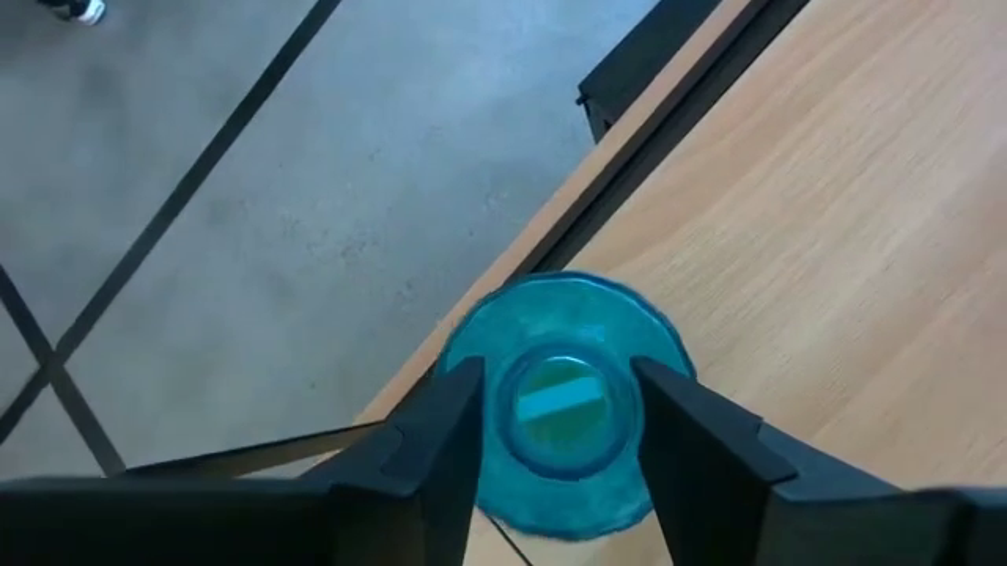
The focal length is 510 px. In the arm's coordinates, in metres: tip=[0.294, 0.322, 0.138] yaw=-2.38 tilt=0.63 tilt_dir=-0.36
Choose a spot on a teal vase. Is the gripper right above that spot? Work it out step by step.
Teal vase: at (568, 411)
Going straight down, the gripper lands at: (555, 377)
Offset right in the image ≈ 0.004 m
Offset up in the image ≈ -0.007 m
Image right, in the arm's axes = (cos(yaw), sin(yaw)) = (cos(-2.38), sin(-2.38)) = (-0.724, -0.690)
Image up, in the arm's axes = (-sin(yaw), cos(yaw)) = (0.690, -0.724)
Move = offset right × image right + offset up × image up = 0.004 × (-0.724, -0.690) + (-0.007) × (0.690, -0.724) = (-0.008, 0.002) m
New position = tip + move = (0.294, 0.322) + (-0.008, 0.002) = (0.286, 0.324) m
Length of the move = √((-0.008)² + 0.002²) = 0.008 m
Lined up (within 0.02 m)? 0.008 < 0.02, so yes
